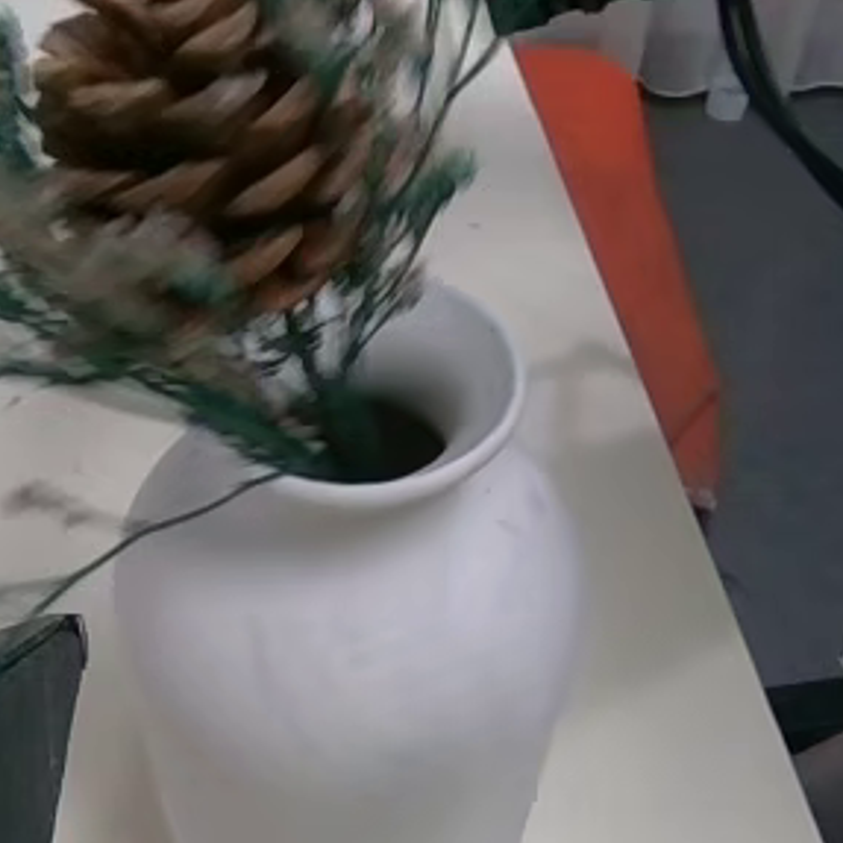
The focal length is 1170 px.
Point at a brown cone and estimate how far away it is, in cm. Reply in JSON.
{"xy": [177, 110], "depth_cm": 11.2}
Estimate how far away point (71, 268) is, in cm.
11.0
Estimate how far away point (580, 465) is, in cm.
33.3
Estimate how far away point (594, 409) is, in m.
0.348
